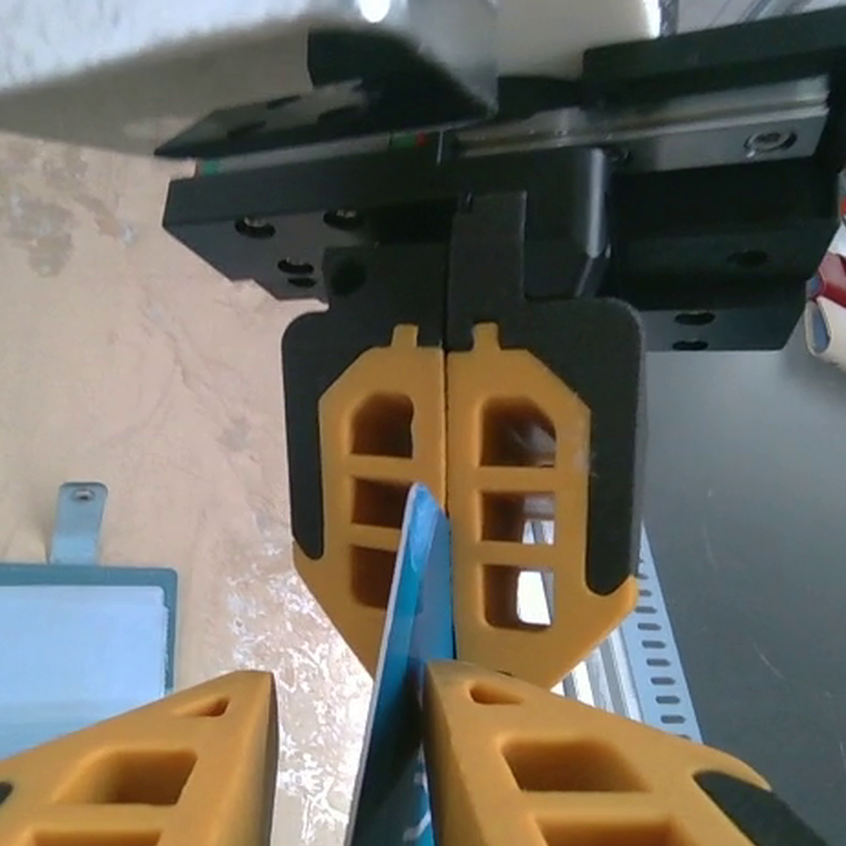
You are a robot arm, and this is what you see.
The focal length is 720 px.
### Which ways, and how much each, should the gripper shift so its fingertips land on the blue card at (390, 830)? Answer in mm.
6 mm to the right, 8 mm down and 14 mm back

